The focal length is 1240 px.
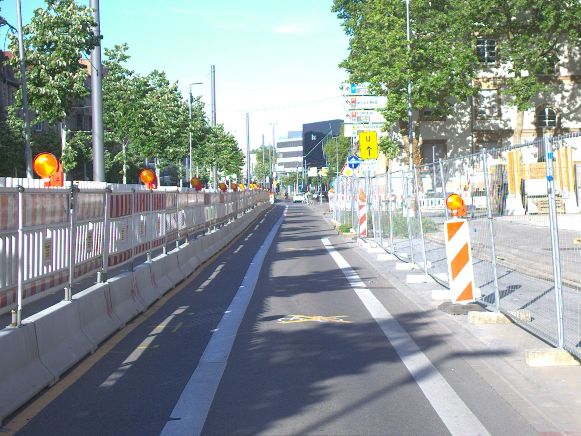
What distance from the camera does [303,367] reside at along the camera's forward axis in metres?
11.0

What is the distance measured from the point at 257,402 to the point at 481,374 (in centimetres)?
241

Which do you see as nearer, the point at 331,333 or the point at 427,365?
the point at 427,365

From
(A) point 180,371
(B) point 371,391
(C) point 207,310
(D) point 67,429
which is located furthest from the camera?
(C) point 207,310

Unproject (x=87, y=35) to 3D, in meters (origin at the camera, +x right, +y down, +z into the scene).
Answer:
(-4.57, -4.08, 28.01)

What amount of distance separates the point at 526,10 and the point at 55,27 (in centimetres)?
5244

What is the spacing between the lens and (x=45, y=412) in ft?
28.8

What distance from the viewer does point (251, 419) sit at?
335 inches

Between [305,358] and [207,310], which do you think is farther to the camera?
[207,310]

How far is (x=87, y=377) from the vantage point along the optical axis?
10.4 metres

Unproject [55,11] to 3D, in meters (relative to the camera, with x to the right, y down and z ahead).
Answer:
(-5.26, -4.60, 27.88)

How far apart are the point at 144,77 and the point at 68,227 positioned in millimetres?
27204

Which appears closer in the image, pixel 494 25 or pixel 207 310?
pixel 207 310

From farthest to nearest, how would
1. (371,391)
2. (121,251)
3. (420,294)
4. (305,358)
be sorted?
(420,294), (121,251), (305,358), (371,391)

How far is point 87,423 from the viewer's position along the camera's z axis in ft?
27.3

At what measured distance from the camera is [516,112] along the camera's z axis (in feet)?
250

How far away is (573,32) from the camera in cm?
7583

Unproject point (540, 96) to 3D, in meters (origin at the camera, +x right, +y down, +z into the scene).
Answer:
(13.96, -6.75, 69.24)

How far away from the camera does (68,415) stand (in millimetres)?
8601

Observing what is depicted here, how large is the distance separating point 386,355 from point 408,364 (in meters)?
0.64

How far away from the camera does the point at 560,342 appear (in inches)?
449

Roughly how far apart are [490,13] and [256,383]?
57875 mm

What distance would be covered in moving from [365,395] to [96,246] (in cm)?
394
